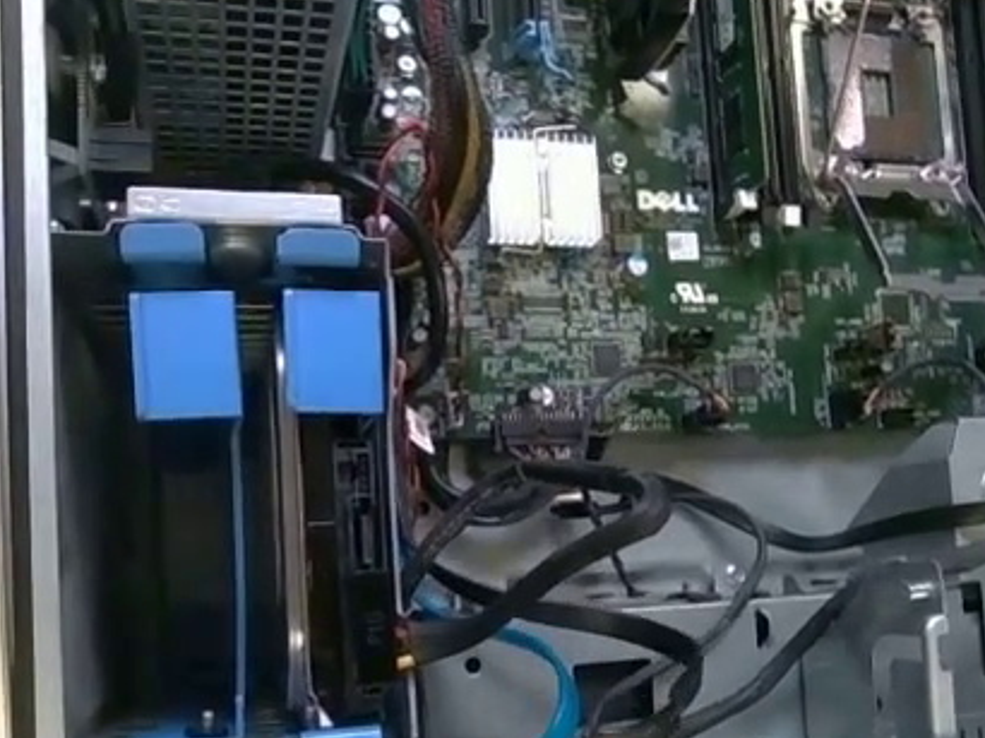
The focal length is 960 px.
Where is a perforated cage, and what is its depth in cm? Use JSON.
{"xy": [243, 15], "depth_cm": 21.9}
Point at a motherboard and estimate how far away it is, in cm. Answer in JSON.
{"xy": [777, 292], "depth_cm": 38.1}
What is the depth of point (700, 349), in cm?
36.7
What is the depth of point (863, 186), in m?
0.39
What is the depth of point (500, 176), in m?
0.35
